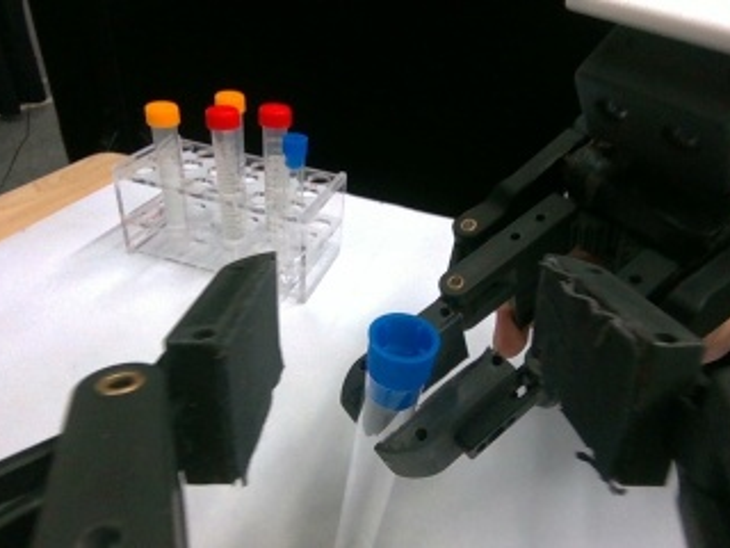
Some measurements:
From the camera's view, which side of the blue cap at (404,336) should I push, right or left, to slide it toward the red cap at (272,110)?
right
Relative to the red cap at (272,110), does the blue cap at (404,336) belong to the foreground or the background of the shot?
the foreground
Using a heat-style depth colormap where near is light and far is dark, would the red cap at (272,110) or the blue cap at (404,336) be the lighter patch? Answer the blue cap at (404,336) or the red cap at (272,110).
the blue cap
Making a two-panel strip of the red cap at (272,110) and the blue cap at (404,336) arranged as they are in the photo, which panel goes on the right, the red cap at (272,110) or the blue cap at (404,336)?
the blue cap
